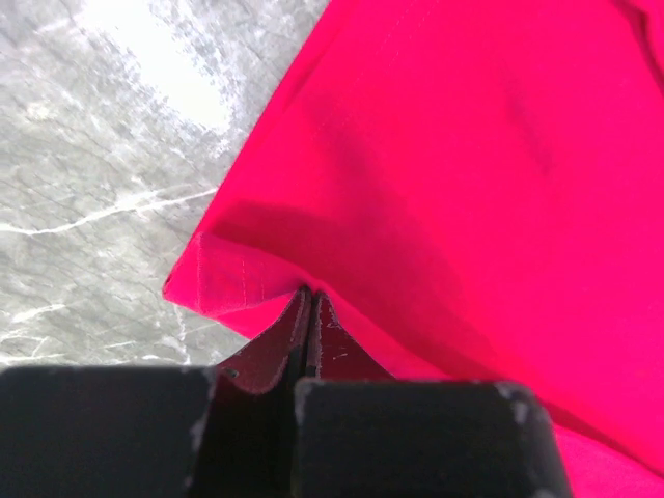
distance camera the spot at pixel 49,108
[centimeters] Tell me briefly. The spot at pixel 49,108 has a depth from the camera of 14.6 cm.
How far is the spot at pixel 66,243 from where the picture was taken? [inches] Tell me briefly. The spot at pixel 66,243 has a depth from the camera of 6.9 in.
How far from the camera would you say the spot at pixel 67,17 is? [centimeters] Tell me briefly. The spot at pixel 67,17 sits 13.3 cm from the camera.
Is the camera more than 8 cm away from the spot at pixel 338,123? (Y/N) Y
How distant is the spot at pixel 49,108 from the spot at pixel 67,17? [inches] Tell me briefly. distance from the spot at pixel 67,17 to the spot at pixel 49,108 is roughly 1.3 in
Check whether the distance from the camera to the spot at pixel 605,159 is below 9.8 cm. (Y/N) N
